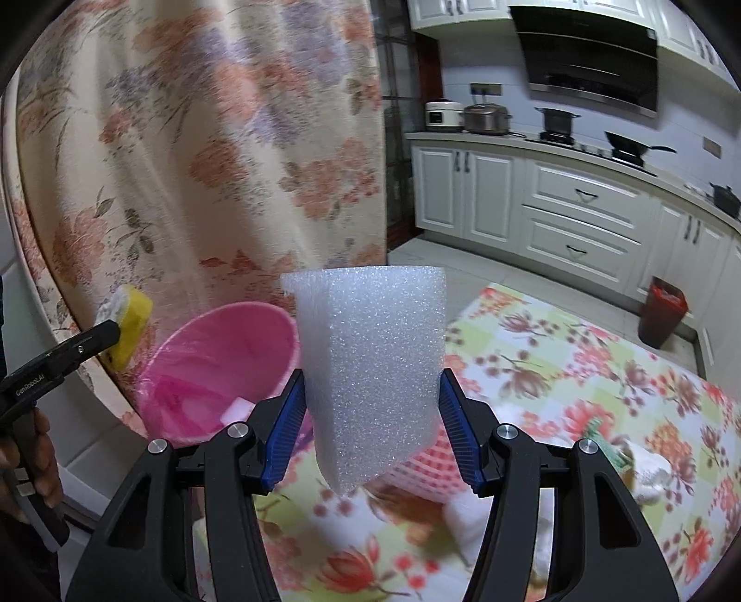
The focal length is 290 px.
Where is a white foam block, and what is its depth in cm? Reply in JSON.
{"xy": [371, 327], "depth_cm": 9.4}
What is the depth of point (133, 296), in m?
0.167
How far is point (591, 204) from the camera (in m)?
1.091
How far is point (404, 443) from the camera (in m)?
0.104
